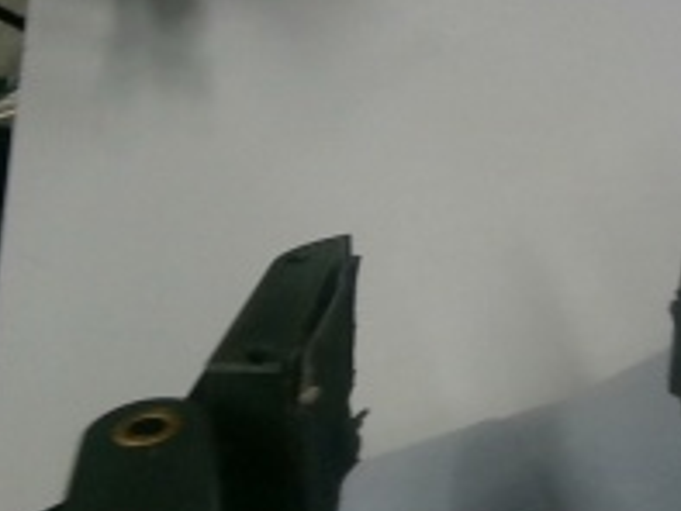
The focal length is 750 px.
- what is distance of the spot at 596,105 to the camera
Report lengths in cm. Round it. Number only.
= 25
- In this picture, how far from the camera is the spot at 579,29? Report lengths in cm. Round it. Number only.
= 27
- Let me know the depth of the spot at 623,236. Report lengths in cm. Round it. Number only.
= 22
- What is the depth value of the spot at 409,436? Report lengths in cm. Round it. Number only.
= 20
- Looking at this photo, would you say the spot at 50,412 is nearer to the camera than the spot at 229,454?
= no
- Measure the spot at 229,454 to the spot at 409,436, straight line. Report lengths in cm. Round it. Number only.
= 13
